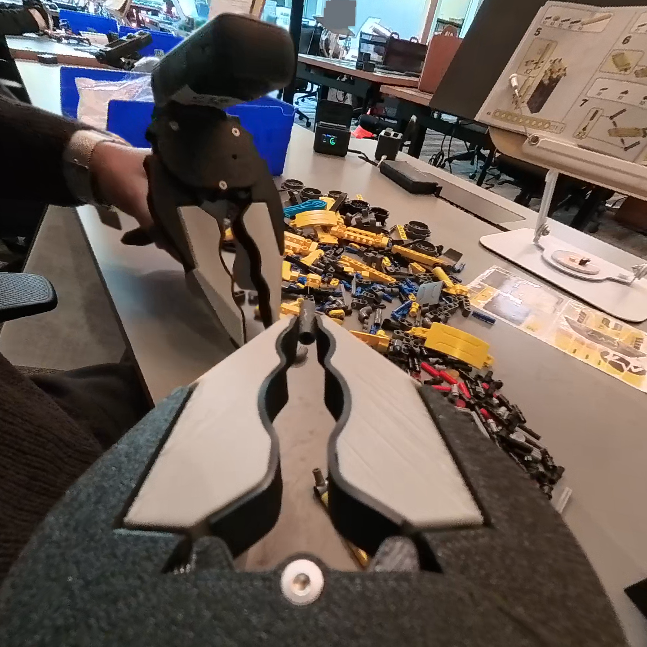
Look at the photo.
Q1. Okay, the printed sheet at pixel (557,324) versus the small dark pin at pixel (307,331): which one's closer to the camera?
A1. Should be the small dark pin.

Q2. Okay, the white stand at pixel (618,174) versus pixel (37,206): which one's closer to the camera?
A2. Should be the white stand at pixel (618,174).

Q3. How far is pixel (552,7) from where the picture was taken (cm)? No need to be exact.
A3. Estimated at 45cm.

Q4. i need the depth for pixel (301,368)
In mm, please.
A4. I'd say 279mm.

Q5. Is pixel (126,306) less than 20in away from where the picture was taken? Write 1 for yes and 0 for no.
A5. 1

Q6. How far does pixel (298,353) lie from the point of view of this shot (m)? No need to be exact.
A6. Roughly 0.28m.

